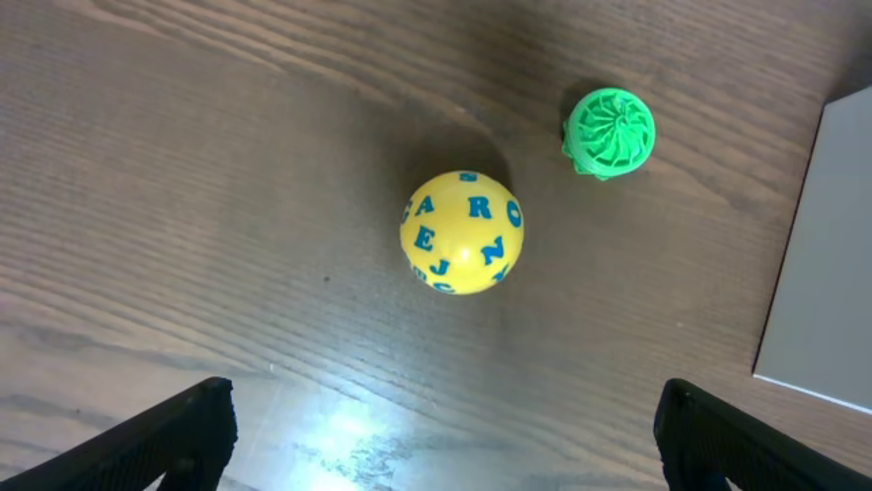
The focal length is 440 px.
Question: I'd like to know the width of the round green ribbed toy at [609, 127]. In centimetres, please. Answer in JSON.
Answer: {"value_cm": 5.2}

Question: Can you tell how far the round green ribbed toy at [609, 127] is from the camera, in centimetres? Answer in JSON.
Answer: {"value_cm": 25.7}

